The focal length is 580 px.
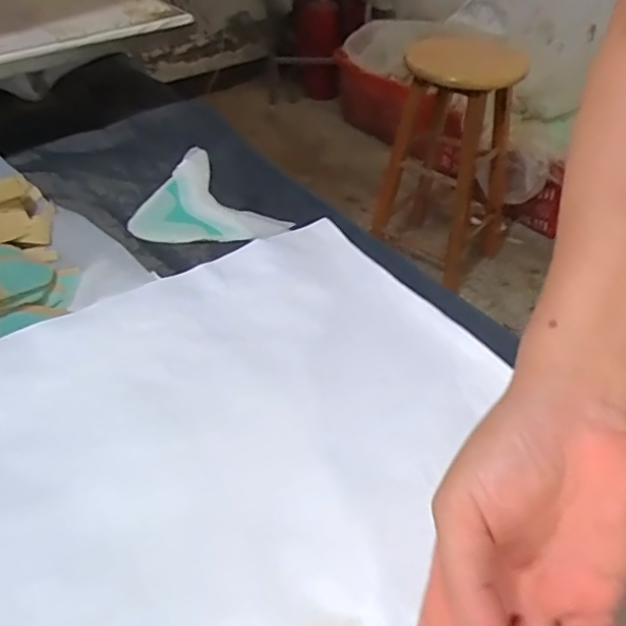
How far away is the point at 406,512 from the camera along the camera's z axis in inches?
12.82

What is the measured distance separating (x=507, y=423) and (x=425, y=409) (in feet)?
0.43

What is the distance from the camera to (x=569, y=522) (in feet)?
0.80

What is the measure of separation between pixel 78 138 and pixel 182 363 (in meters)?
0.42

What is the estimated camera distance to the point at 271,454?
0.36 meters

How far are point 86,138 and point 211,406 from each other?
45.7 cm

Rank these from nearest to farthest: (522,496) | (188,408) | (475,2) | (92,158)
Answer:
(522,496)
(188,408)
(92,158)
(475,2)

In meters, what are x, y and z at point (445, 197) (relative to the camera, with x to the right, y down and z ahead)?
(0.427, -0.372, 1.871)

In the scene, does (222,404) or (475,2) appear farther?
(475,2)

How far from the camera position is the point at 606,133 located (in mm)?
286

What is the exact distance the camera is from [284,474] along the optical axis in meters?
0.35

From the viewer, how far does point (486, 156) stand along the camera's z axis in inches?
62.14

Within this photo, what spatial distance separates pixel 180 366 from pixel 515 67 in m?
1.23

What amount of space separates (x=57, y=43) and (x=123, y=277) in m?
0.29

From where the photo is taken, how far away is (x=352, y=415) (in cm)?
38.2

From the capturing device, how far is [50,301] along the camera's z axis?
494 millimetres

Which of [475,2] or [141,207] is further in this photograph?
[475,2]

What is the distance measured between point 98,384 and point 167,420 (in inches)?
2.17

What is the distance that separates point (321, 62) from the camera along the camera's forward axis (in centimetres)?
259.3

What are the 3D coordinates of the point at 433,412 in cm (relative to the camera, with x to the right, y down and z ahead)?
(7.8, 6.5, 37.4)

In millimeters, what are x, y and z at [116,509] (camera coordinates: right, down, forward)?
(-114, 114, 335)

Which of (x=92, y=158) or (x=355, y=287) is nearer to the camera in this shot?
(x=355, y=287)

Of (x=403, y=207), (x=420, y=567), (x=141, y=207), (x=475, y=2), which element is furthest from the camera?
(x=475, y=2)
